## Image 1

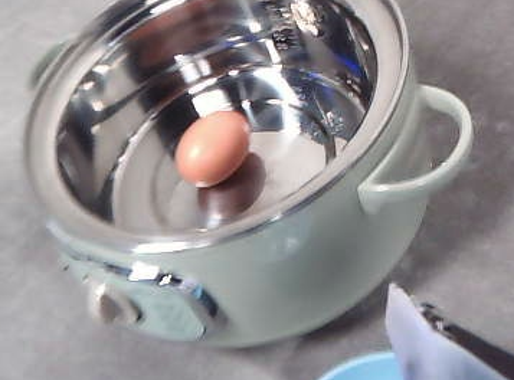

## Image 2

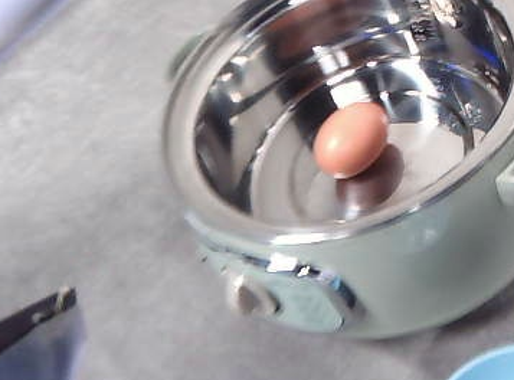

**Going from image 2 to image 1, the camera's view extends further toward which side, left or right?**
Right.

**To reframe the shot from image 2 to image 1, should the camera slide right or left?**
Right.

